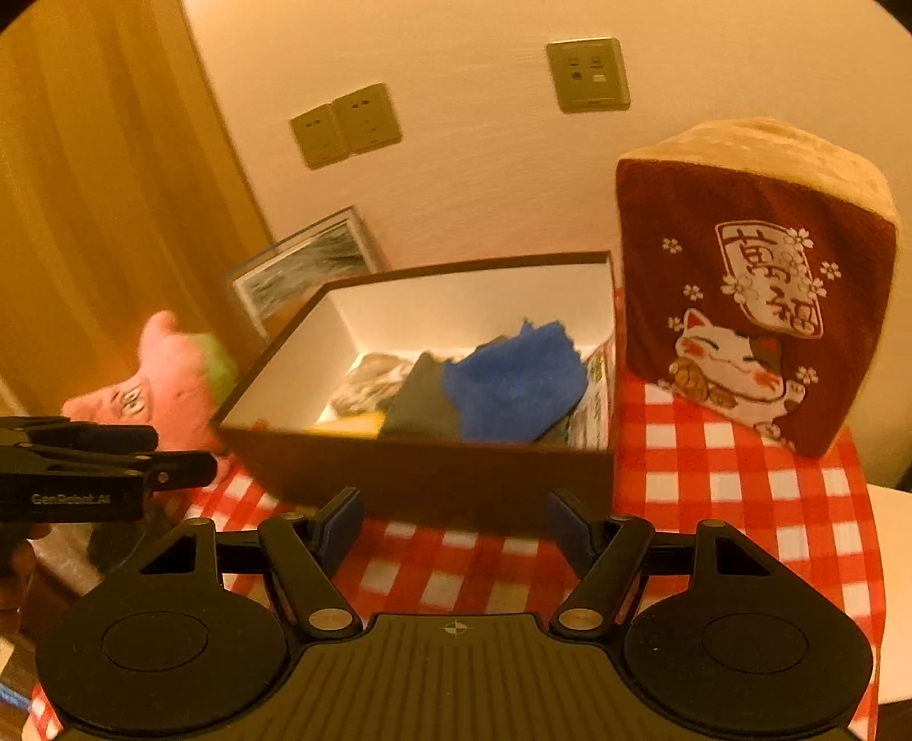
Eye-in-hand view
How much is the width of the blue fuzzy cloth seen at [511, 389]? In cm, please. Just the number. 11.4
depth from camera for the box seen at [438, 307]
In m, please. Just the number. 0.481
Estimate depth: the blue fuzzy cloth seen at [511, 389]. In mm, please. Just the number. 345
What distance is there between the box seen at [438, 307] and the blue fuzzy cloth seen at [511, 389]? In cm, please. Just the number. 17.8
